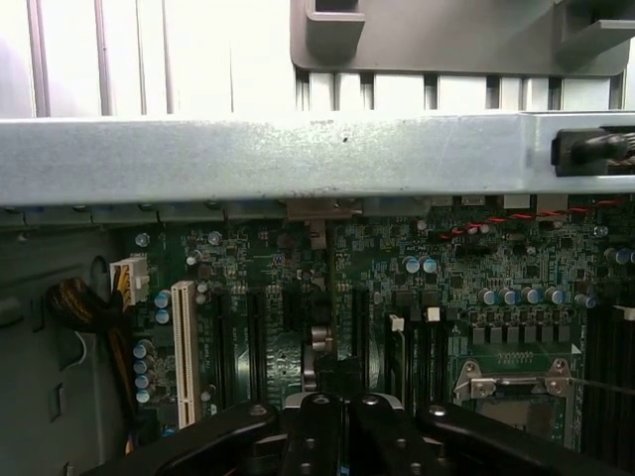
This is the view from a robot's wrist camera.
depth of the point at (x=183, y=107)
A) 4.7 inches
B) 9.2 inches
B
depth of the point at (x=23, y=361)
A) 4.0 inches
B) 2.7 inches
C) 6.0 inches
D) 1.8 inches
C
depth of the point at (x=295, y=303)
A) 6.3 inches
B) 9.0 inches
B
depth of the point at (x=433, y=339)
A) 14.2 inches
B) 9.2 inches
B
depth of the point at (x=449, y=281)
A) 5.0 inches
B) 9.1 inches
B
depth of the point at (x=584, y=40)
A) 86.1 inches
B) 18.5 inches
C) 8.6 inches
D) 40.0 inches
C
